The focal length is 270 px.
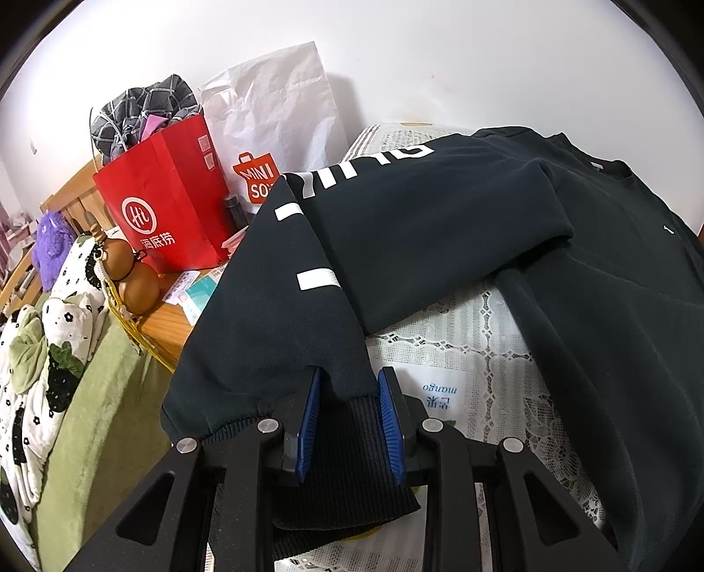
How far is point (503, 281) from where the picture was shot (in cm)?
13.8

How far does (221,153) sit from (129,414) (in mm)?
567

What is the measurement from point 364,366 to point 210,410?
0.078 metres

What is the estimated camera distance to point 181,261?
1.452 feet

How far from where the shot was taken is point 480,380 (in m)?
0.114

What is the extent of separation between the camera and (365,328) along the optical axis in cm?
14.1

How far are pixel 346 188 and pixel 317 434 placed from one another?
0.676 feet

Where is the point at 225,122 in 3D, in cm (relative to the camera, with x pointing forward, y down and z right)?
(30.6, -27.0, -18.1)

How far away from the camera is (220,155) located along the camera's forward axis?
367mm

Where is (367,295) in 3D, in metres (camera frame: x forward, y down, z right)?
(0.152, -0.005, 0.011)

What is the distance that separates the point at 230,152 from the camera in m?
0.355

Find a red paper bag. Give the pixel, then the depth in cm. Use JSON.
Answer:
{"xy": [167, 207], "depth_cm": 35.3}

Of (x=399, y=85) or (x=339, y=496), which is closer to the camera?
(x=339, y=496)

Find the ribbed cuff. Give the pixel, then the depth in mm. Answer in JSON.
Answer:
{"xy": [348, 423], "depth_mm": 102}

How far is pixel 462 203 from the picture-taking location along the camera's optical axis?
0.180 metres

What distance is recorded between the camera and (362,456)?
0.092 metres

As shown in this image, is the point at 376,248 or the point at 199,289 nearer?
the point at 376,248

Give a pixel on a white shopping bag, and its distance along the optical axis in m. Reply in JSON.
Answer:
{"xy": [269, 132], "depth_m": 0.325}

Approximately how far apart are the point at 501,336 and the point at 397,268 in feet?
0.235

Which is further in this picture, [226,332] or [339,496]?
[226,332]
